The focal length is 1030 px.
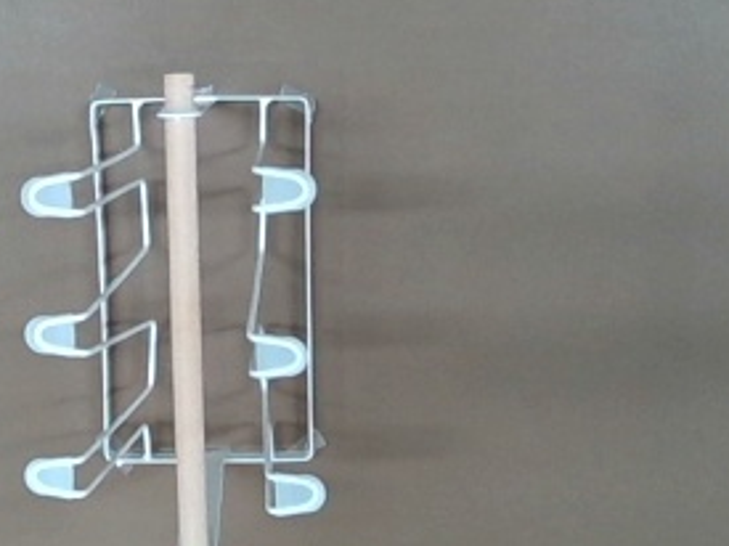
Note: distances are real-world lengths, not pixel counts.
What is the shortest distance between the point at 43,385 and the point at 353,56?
0.935 ft

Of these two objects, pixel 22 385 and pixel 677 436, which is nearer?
pixel 22 385

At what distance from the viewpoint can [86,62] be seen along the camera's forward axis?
609mm

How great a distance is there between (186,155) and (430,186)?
0.746ft

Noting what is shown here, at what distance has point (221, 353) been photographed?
64.8 centimetres

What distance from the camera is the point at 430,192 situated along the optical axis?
644 millimetres

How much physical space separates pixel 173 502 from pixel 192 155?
0.979ft

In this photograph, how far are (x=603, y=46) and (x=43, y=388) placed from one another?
0.406 metres

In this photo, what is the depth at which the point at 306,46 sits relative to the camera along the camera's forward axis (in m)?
0.621

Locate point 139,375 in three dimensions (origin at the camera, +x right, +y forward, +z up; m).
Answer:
(-0.145, 0.648, -0.065)

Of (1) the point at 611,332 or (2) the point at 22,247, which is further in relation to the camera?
(1) the point at 611,332

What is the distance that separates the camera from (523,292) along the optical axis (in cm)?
66.1

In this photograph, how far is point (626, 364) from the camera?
676 mm

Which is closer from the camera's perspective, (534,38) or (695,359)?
(534,38)

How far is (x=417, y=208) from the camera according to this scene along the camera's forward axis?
64.5 centimetres

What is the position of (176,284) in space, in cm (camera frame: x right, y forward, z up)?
(-8.6, 46.0, -0.5)

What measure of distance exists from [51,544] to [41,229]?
211 mm

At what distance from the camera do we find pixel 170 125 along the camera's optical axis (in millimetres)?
443

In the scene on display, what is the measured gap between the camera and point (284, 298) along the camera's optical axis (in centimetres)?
64.6

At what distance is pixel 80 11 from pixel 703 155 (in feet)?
1.276

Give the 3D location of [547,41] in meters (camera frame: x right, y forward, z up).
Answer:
(0.108, 0.634, 0.140)
